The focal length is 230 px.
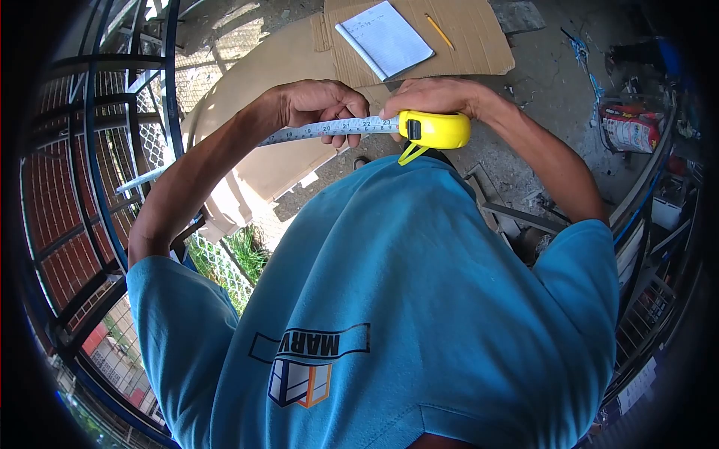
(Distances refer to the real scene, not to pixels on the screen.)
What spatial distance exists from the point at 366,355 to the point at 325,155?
1.663ft

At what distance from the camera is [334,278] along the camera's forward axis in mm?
221

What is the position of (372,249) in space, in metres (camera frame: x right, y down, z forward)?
(0.006, 0.032, 0.258)

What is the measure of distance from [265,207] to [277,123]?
1.31 m

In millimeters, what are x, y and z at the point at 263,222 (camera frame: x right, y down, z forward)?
(-705, 10, 1450)

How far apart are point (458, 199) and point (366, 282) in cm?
24.8

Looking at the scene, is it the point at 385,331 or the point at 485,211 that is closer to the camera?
the point at 385,331

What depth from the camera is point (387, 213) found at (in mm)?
314

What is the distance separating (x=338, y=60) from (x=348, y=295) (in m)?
0.51

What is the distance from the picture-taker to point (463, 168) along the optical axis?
1.25 meters

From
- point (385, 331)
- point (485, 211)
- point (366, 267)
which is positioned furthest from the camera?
point (485, 211)

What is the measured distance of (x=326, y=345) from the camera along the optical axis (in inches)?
6.33

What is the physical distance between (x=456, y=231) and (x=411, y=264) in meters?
0.10

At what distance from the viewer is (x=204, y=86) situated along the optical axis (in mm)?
1049

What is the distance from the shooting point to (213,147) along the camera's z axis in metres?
0.19

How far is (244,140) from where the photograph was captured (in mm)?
220

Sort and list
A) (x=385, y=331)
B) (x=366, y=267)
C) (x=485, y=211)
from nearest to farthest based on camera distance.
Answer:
(x=385, y=331), (x=366, y=267), (x=485, y=211)

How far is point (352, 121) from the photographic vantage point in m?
0.27

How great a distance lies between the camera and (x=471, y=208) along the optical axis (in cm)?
36.3

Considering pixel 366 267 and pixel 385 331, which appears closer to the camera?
pixel 385 331

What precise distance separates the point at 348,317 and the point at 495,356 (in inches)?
4.90

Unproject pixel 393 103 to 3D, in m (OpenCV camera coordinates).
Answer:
(0.030, -0.133, 0.235)
